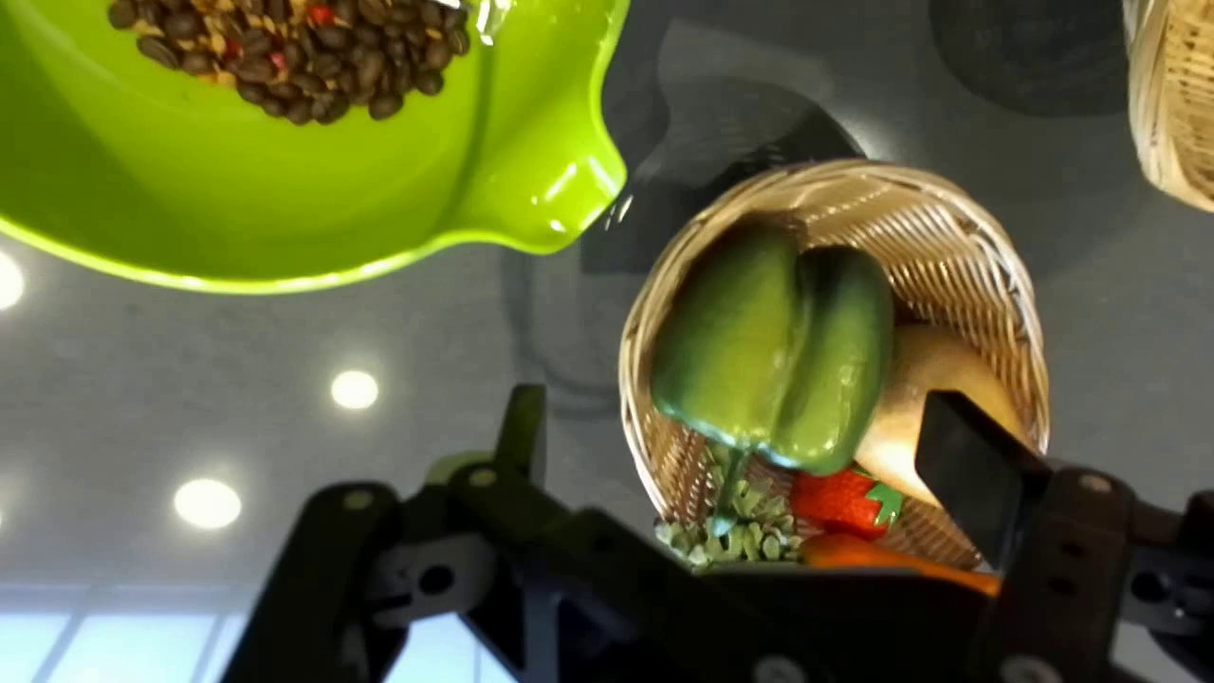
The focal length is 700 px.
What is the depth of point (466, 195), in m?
0.198
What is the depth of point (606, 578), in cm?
8.5
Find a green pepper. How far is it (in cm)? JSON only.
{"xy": [773, 347], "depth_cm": 22.6}
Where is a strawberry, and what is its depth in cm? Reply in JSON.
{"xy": [845, 501], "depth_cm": 31.1}
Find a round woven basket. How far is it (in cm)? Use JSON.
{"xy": [887, 210], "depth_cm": 24.6}
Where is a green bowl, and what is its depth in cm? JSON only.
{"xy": [192, 195], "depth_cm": 20.6}
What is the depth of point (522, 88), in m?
0.204
